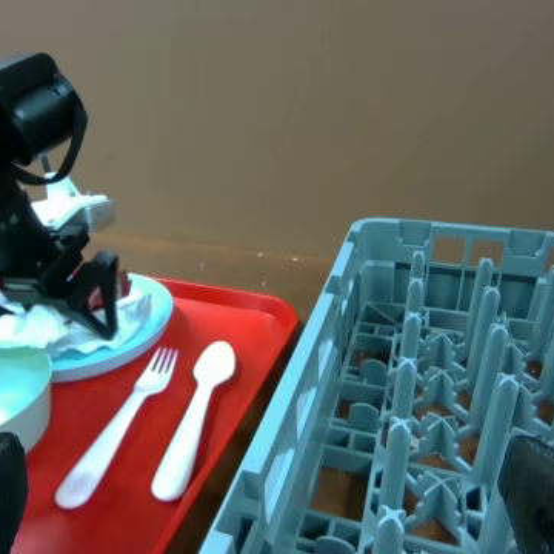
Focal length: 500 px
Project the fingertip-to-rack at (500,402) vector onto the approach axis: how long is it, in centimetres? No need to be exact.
16cm.

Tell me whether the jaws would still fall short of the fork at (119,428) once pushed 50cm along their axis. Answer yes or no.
No.

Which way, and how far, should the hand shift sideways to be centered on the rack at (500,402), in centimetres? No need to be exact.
13cm right.

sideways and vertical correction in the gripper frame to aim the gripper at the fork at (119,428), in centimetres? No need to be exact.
10cm left; 17cm down.

